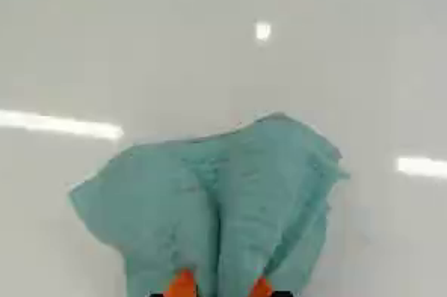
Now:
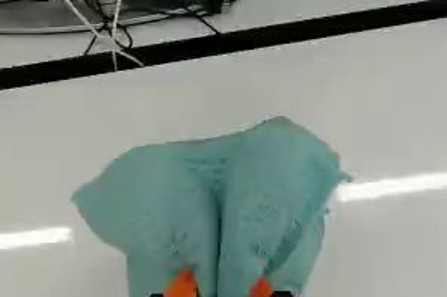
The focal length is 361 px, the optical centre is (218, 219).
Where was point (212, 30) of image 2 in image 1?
out of view
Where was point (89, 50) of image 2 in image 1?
out of view
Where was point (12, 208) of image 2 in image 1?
out of view
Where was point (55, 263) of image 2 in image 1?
out of view
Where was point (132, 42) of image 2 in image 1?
out of view
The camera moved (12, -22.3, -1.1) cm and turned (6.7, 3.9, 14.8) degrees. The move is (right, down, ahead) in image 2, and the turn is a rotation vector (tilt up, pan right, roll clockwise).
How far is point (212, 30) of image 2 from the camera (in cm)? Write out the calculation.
In image 1: out of view, so can't triangulate
Estimated depth ≈ 43.9 cm
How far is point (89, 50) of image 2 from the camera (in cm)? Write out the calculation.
In image 1: out of view, so can't triangulate
Estimated depth ≈ 43.6 cm
